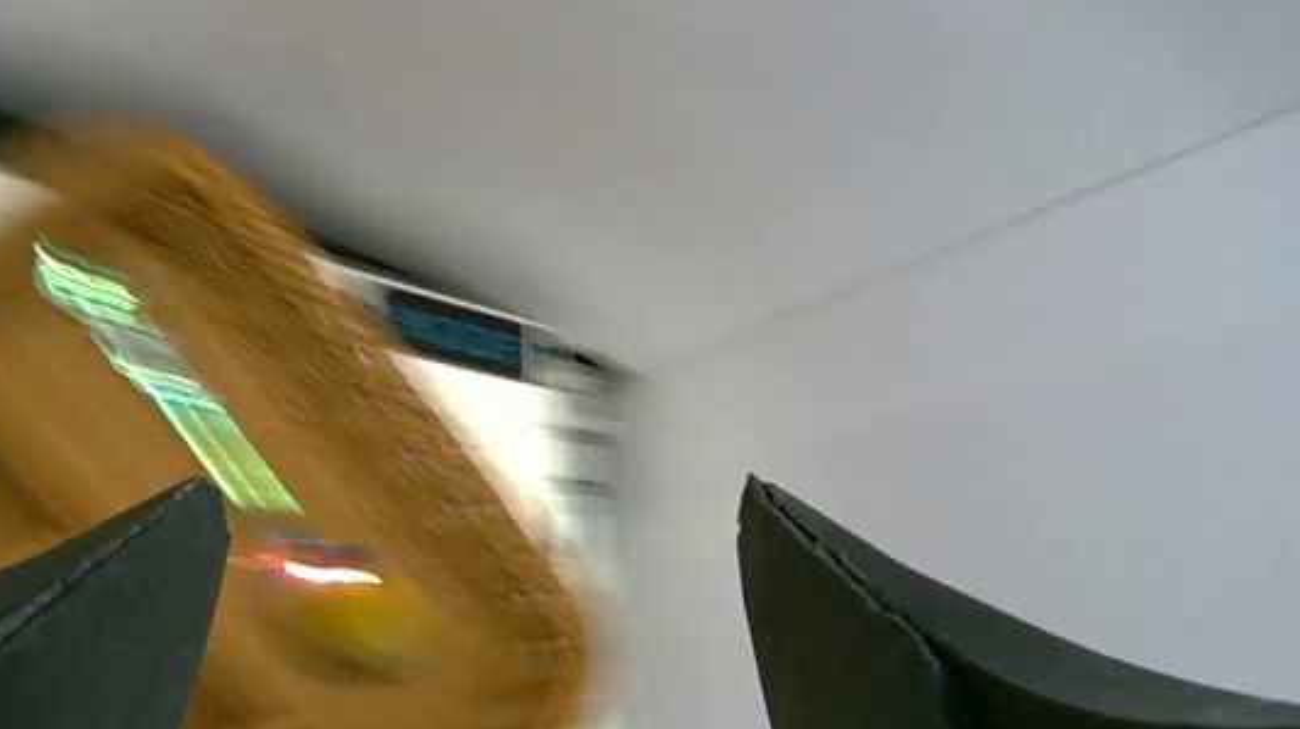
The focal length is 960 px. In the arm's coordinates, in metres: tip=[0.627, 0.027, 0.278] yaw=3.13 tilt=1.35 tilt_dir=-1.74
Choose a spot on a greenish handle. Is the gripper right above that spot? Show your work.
Greenish handle: at (157, 386)
Going straight down, the gripper lands at: (99, 669)
Gap right in the picture ≈ 0.003 m
Gap up in the picture ≈ 0.109 m
Picture right, in the arm's axes = (cos(yaw), sin(yaw)) = (cos(3.13), sin(3.13)) = (-1.000, 0.012)
Picture up, in the arm's axes = (-sin(yaw), cos(yaw)) = (-0.012, -1.000)
Move = gap right · picture right + gap up · picture up = 0.003 · (-1.000, 0.012) + 0.109 · (-0.012, -1.000) = (-0.004, -0.109) m
New position = tip + move = (0.627, 0.027) + (-0.004, -0.109) = (0.623, -0.082) m
Distance to move = √((-0.004)² + (-0.109)²) = 0.109 m
Lined up (within 0.02 m)? 0.109 ≥ 0.02, so no
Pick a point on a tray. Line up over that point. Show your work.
Tray: at (450, 505)
Going straight down, the gripper lands at: (99, 669)
Gap right in the picture ≈ 0.123 m
Gap up in the picture ≈ 0.075 m
Picture right, in the arm's axes = (cos(yaw), sin(yaw)) = (cos(3.13), sin(3.13)) = (-1.000, 0.012)
Picture up, in the arm's axes = (-sin(yaw), cos(yaw)) = (-0.012, -1.000)
Move = gap right · picture right + gap up · picture up = 0.123 · (-1.000, 0.012) + 0.075 · (-0.012, -1.000) = (-0.124, -0.074) m
New position = tip + move = (0.627, 0.027) + (-0.124, -0.074) = (0.503, -0.047) m
Distance to move = √((-0.124)² + (-0.074)²) = 0.144 m
Already lined up (within 0.02 m)? 0.144 ≥ 0.02, so no
